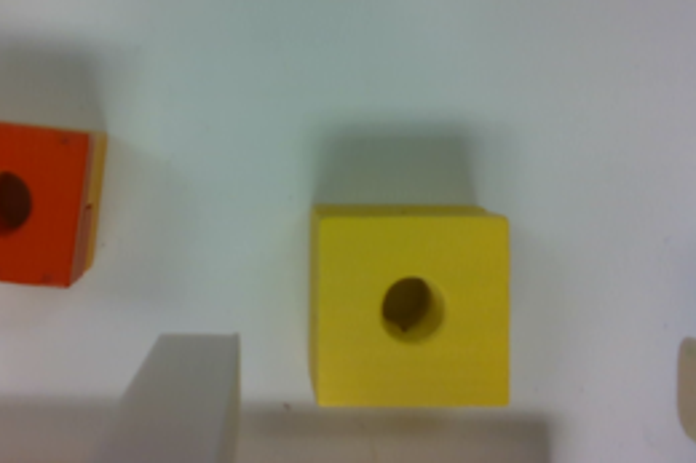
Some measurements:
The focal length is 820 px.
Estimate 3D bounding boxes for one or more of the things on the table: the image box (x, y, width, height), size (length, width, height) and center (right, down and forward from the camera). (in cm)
yellow block: [311, 206, 198, 201], [5.0, 5.0, 3.1], [1.4, 1.7, 23.3] cm

